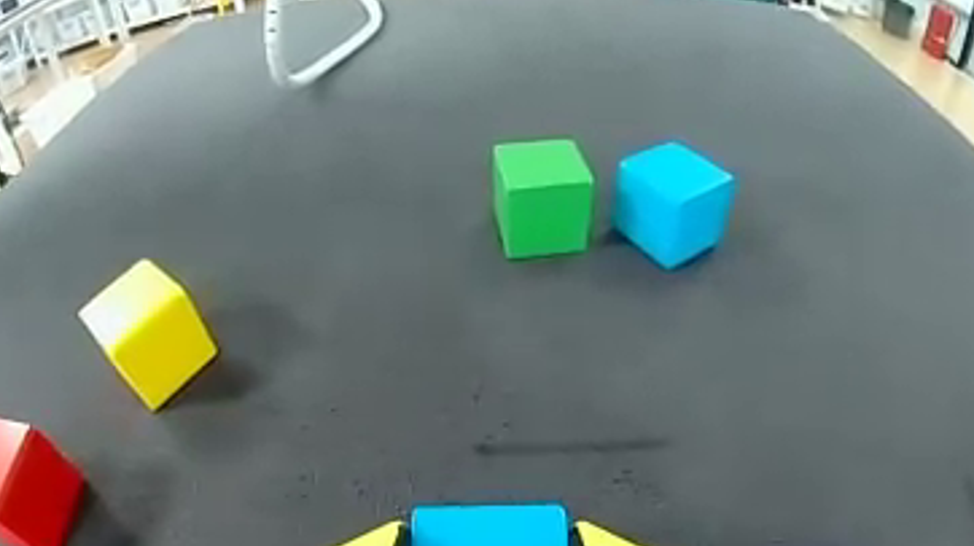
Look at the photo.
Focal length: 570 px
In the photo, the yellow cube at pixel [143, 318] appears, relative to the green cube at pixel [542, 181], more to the left.
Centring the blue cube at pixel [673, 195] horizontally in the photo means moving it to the left.
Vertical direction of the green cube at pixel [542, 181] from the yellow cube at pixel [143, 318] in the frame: up
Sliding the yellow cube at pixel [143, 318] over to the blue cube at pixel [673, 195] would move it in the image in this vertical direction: up.
